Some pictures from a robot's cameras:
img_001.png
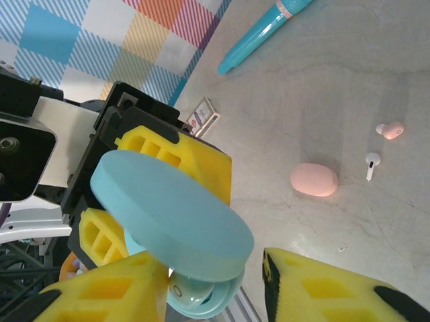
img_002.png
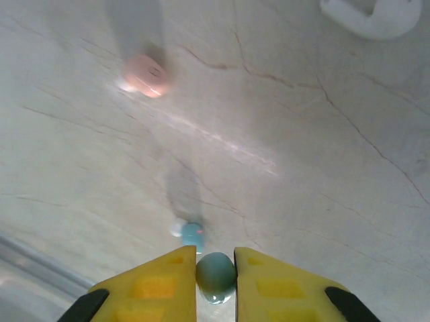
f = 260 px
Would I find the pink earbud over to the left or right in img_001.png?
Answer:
Right
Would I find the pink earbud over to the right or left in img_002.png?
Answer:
Left
